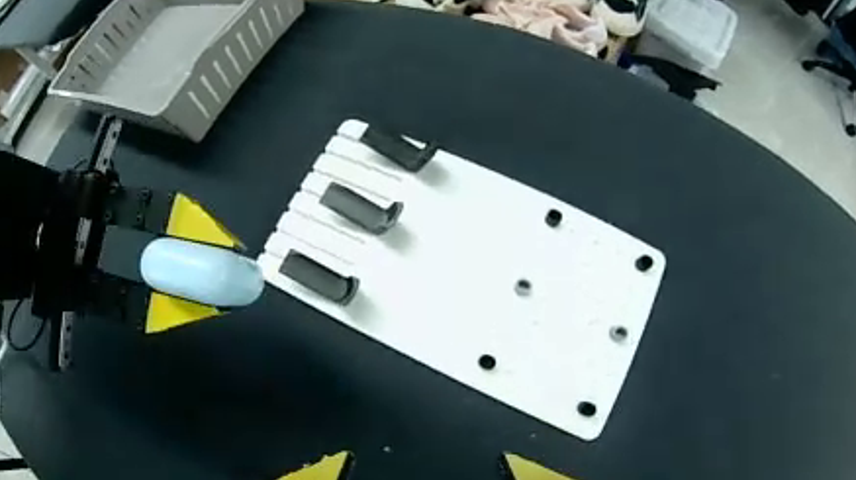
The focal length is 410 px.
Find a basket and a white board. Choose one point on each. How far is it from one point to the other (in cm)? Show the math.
Basket: at (169, 53), depth ≈ 41.5 cm
White board: at (473, 285), depth ≈ 30.2 cm
Difference across the image ≈ 51.4 cm
Depth difference = 41.5 − 30.2 = 11.3 cm
Total distance = √(difference across the image² + depth difference²) = √(51.4² + 11.3²) = 52.6 cm
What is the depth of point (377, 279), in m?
0.310
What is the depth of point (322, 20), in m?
0.390
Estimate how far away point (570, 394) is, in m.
0.280
